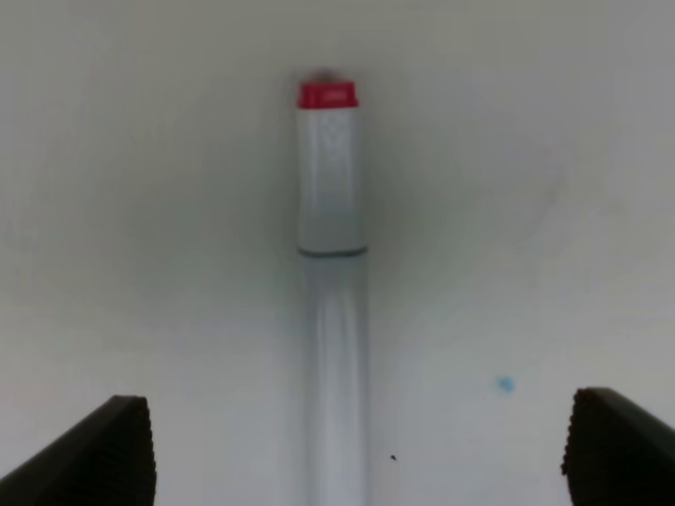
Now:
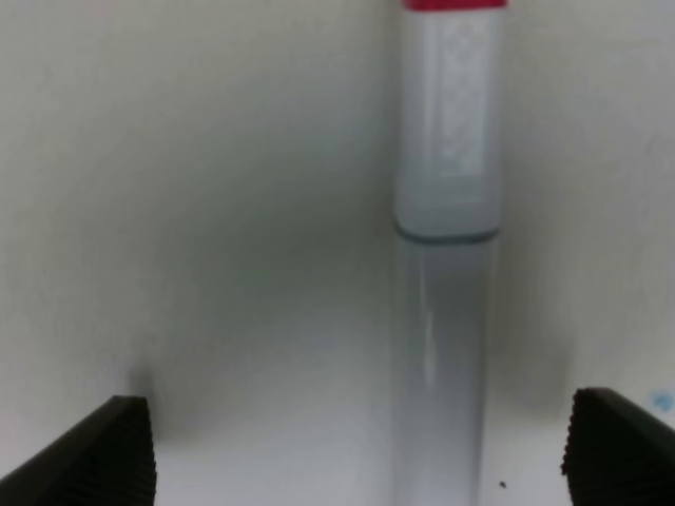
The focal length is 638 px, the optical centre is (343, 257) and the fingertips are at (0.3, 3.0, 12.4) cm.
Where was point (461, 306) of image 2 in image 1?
[345, 303]
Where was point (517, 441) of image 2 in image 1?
[400, 416]
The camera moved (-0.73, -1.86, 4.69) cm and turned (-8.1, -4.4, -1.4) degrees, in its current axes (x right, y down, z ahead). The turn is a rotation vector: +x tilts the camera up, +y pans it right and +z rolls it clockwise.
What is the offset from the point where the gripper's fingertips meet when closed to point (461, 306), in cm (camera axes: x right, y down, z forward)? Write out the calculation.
In image 1: (345, 303)
Lens distortion: small
Without the rotation = (345, 303) rotated by (8.1, 4.4, 1.4) degrees = (394, 213)
Parallax in y = 213 - 306 = -93 px
Pixels from centre = 213 - 257 = -44 px
Depth = (focal length * move down - pixels from centre * move ahead) / parallax = (638 * (-1.86) - (-44) * 4.69) / (-93) = (-1186.68 - (-206.36)) / (-93) = -980.32 / (-93) = 10.5 cm
Right of the camera = (x - centre x) * depth / focal length = (461 - 343) * 10.5 / 638 = 1.9 cm
Down from the camera = (y - centre y) * depth / focal length = (306 - 257) * 10.5 / 638 = 0.8 cm
Offset = (right, down, depth) - fingertips = (1.9, 0.8, 10.5) - (0.3, 3.0, 12.4) = (1.6, -2.2, -1.9) cm
Would closing now pinch that exact spot? no
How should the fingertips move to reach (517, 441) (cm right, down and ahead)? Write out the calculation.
In image 1: (400, 416)
Lens distortion: small
Without the rotation = (400, 416) rotated by (8.1, 4.4, 1.4) degrees = (445, 326)
Parallax in y = 326 - 441 = -115 px
Pixels from centre = 326 - 257 = 69 px
Depth = (focal length * move down - pixels from centre * move ahead) / parallax = (638 * (-1.86) - 69 * 4.69) / (-115) = (-1186.68 - 323.61) / (-115) = -1510.29 / (-115) = 13.1 cm
Right of the camera = (x - centre x) * depth / focal length = (517 - 343) * 13.1 / 638 = 3.6 cm
Down from the camera = (y - centre y) * depth / focal length = (441 - 257) * 13.1 / 638 = 3.8 cm
Offset = (right, down, depth) - fingertips = (3.6, 3.8, 13.1) - (0.3, 3.0, 12.4) = (3.3, 0.8, 0.7) cm
Would closing now pinch that exact spot? maybe
